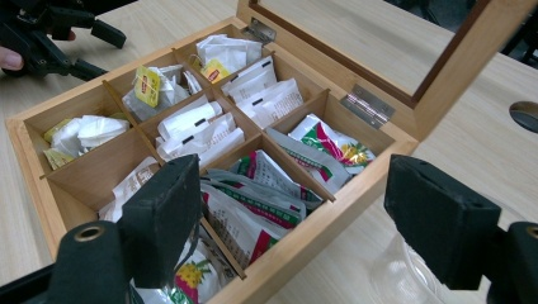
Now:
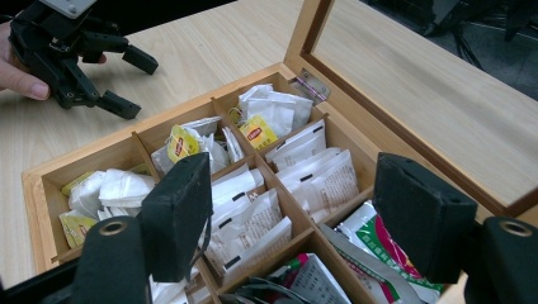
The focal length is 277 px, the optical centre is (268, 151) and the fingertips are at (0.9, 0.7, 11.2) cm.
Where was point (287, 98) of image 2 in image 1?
[239, 43]
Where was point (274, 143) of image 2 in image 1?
[228, 77]
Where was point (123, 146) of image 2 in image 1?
[96, 94]
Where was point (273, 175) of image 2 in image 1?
[230, 105]
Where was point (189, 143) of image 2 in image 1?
[152, 78]
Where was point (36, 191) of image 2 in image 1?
[20, 132]
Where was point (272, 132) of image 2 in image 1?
[228, 72]
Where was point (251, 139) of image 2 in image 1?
[211, 81]
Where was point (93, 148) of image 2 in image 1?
[67, 96]
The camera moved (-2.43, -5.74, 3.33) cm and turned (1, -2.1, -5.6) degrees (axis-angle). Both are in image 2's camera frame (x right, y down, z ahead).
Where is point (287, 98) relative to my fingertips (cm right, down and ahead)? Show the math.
Same point in image 1: (239, 43)
Lens distortion: small
With the camera's turn undone = (239, 43) rotated by (-1, 2.1, 5.6) degrees = (260, 47)
Disparity in y = 47 - 98 = -51 px
Pixels from centre = 47 - 151 = -104 px
Depth = (focal length * move down - pixels from centre * move ahead) / disparity = (277 * (-5.74) - (-104) * 3.33) / (-51) = (-1589.98 - (-346.32)) / (-51) = -1243.66 / (-51) = 24.4 cm
Right of the camera = (x - centre x) * depth / focal length = (287 - 268) * 24.4 / 277 = 1.7 cm
Down from the camera = (y - centre y) * depth / focal length = (98 - 151) * 24.4 / 277 = -4.7 cm
Offset = (right, down, depth) - fingertips = (1.7, -4.7, 24.4) - (0.9, 0.7, 11.2) = (0.8, -5.4, 13.2) cm
Between the fingers? no
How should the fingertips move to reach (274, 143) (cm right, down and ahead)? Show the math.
Same point in image 1: (228, 77)
Lens distortion: small
With the camera's turn undone = (228, 77) rotated by (-1, 2.1, 5.6) degrees = (246, 79)
Disparity in y = 79 - 143 = -64 px
Pixels from centre = 79 - 151 = -72 px
Depth = (focal length * move down - pixels from centre * move ahead) / disparity = (277 * (-5.74) - (-72) * 3.33) / (-64) = (-1589.98 - (-239.76)) / (-64) = -1350.22 / (-64) = 21.1 cm
Right of the camera = (x - centre x) * depth / focal length = (274 - 268) * 21.1 / 277 = 0.5 cm
Down from the camera = (y - centre y) * depth / focal length = (143 - 151) * 21.1 / 277 = -0.6 cm
Offset = (right, down, depth) - fingertips = (0.5, -0.6, 21.1) - (0.9, 0.7, 11.2) = (-0.4, -1.3, 9.9) cm
Between the fingers? no
